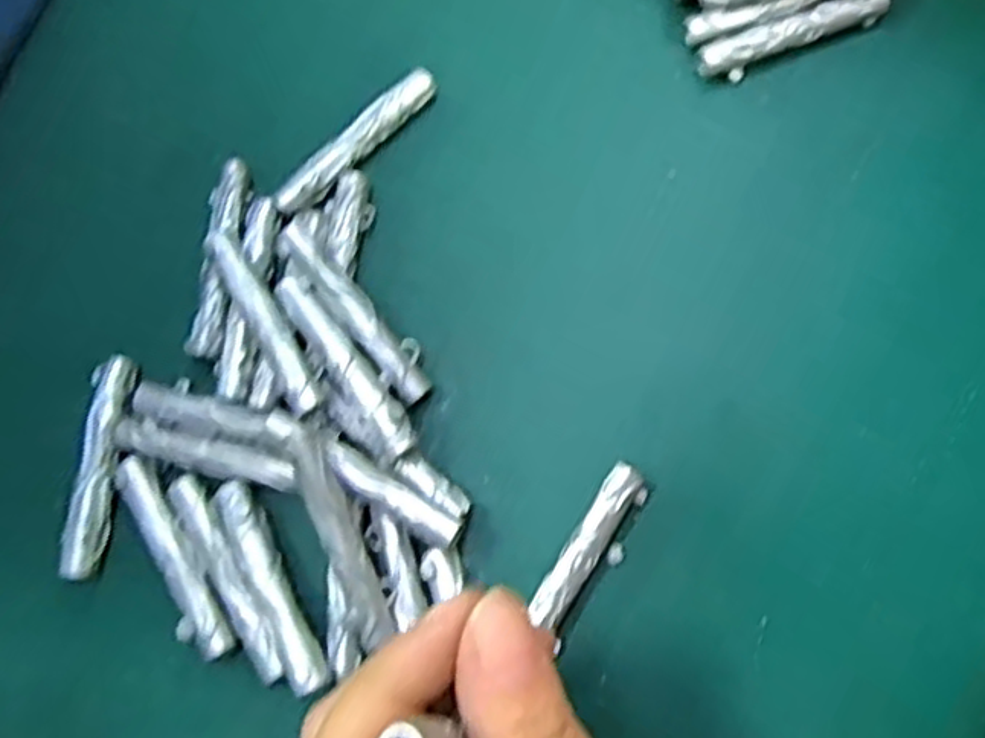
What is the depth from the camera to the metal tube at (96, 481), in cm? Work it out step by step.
Edges: (121, 354), (76, 581)
Physical size across the line of sight ≈ 6.5 cm
Apparent size = √((121 - 76)² + (581 - 354)²) = 231 px
Focal length ≈ 910 px
Distance from the camera = focal length × physical size / apparent size = 910 × 6.5 / 231 = 25.6 cm
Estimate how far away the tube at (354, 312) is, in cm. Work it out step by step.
Edges: (284, 228), (425, 396)
Physical size across the line of sight ≈ 6.3 cm
Apparent size = √((425 - 284)² + (396 - 228)²) = 219 px
Distance from the camera = focal length × physical size / apparent size = 910 × 6.3 / 219 = 26.2 cm
